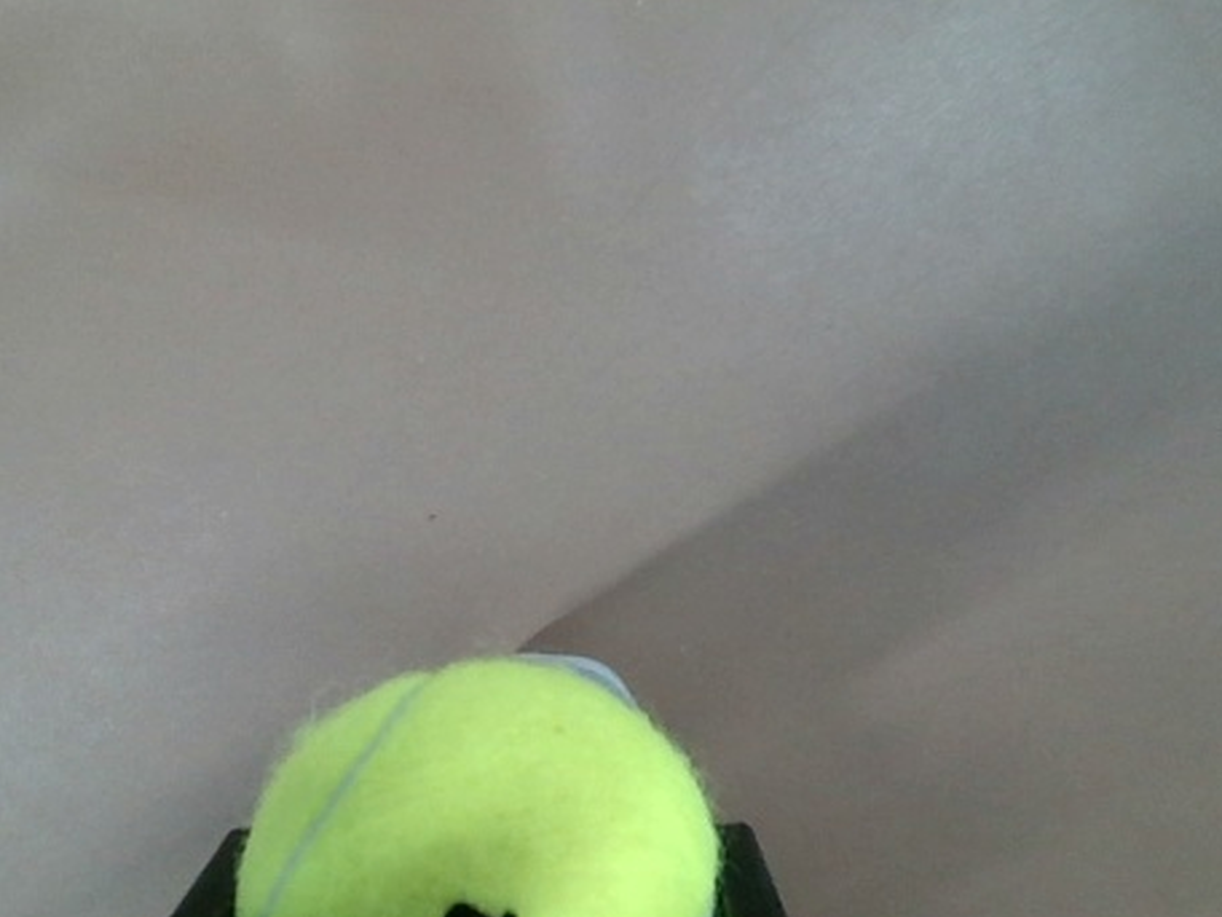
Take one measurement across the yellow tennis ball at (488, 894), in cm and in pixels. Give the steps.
True size: about 6.0 cm
Endpoints: (237, 894), (714, 894)
Size in pixels = 714 - 237 = 477 px
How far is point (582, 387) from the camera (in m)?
0.39
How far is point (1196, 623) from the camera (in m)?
0.38
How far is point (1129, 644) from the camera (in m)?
0.38
